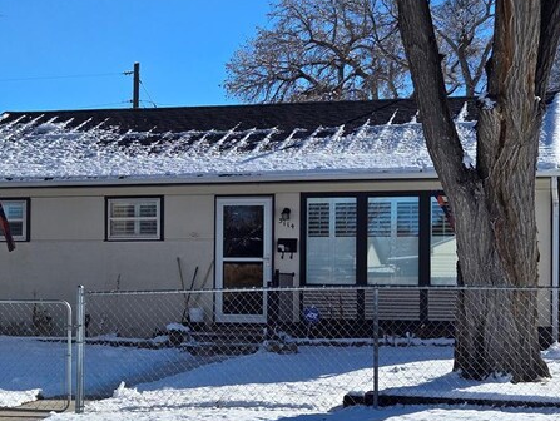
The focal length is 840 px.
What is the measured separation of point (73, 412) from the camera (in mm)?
9025

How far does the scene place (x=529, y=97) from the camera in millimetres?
8887

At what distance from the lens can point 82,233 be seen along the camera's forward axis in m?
15.8

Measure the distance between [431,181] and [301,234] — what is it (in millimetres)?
2469

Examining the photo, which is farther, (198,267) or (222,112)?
(222,112)

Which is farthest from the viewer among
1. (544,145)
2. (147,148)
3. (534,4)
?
(147,148)

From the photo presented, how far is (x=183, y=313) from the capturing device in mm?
14987

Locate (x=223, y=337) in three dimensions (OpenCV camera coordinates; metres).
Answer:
(-0.95, 2.14, 14.07)

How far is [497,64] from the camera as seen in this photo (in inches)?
348

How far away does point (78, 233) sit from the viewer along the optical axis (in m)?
15.8

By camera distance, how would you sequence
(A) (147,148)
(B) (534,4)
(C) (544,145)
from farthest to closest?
(A) (147,148) → (C) (544,145) → (B) (534,4)

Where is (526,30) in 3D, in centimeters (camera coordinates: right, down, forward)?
(249, -181, 862)

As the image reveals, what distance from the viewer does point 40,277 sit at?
52.0 ft

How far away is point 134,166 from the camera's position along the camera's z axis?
15609 millimetres

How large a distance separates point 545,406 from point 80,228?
32.9 ft

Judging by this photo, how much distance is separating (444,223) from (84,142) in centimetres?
782

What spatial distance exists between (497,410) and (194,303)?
788 cm

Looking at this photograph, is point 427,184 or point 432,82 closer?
point 432,82

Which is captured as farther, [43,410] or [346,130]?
[346,130]

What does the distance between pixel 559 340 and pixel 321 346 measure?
3756 millimetres

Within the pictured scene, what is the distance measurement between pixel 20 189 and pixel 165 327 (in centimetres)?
406

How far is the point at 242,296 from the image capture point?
14972 mm

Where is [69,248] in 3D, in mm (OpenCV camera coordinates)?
(-3981, 722, 15784)
